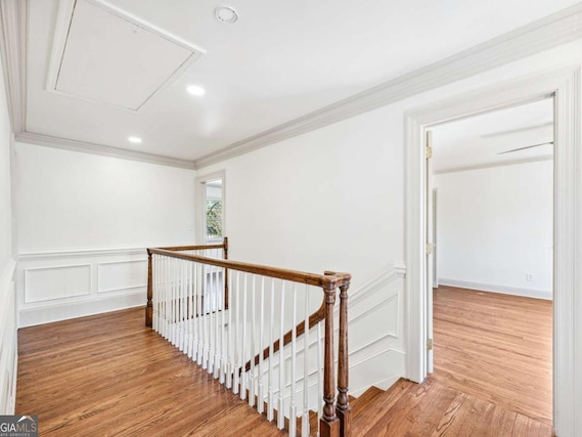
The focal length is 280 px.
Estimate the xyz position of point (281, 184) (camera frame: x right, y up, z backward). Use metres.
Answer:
(-0.11, 0.43, -3.51)

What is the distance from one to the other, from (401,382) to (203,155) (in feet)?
14.0

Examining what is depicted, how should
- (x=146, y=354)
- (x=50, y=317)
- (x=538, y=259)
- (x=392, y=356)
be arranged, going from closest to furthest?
(x=392, y=356)
(x=146, y=354)
(x=50, y=317)
(x=538, y=259)

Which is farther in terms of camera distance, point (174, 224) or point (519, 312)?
point (174, 224)

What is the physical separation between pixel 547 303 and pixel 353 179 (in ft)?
13.9

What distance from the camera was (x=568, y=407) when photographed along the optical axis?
59.3 inches

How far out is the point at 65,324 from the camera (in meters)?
3.70

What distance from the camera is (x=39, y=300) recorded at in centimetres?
374

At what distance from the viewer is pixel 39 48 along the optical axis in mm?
1946

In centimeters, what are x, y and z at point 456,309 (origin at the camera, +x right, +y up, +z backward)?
(252, -138, -412)

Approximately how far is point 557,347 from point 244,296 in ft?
6.27

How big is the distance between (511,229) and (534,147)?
5.22 ft

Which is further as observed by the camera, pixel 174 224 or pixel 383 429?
pixel 174 224

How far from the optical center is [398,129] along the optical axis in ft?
7.59

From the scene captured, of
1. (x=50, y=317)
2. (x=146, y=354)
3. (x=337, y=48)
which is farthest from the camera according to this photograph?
(x=50, y=317)

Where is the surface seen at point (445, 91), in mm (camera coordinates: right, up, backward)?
(1167, 957, -2052)

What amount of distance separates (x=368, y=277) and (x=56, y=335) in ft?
12.0

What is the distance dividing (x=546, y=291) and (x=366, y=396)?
4354 millimetres

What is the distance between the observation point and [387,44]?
184cm

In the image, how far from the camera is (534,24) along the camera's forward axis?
1.60 m

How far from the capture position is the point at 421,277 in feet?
7.11

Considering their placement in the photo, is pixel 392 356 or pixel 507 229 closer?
pixel 392 356

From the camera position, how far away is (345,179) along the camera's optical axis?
2747mm
